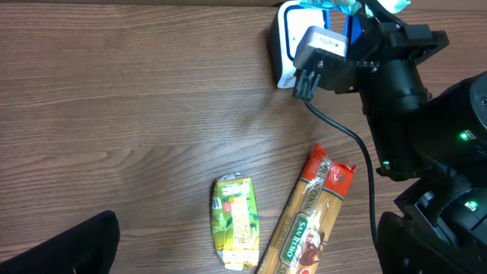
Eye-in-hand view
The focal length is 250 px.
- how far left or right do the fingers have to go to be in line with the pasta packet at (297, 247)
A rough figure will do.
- right: 8 cm
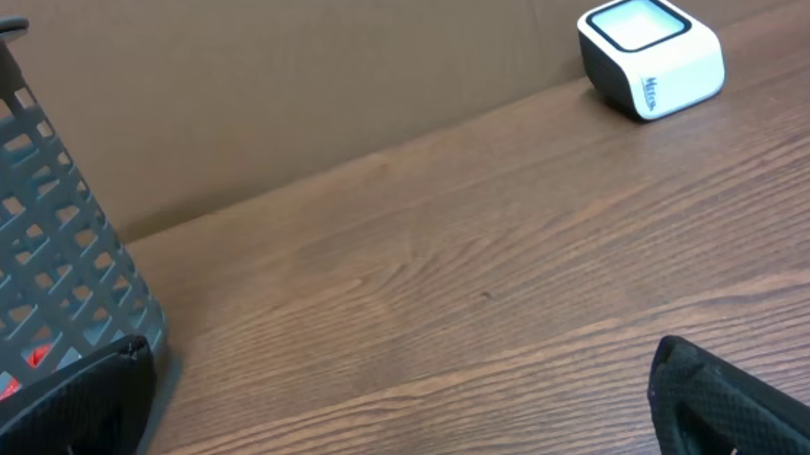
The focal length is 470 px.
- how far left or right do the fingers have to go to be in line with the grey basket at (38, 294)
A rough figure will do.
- left: 20 cm
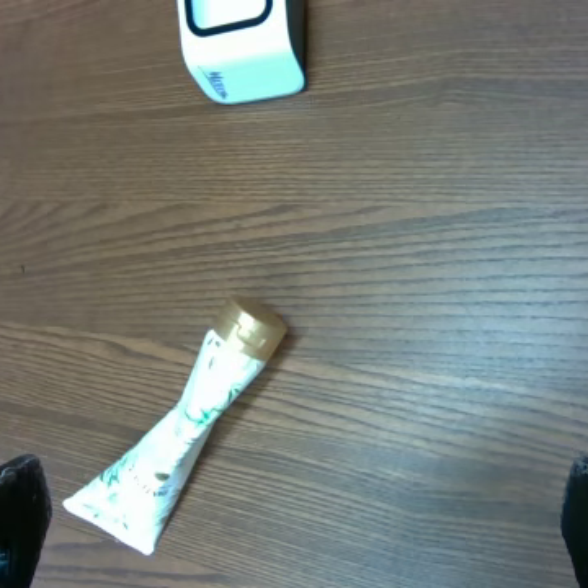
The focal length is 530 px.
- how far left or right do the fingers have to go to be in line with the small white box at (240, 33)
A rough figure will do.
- left: 5 cm
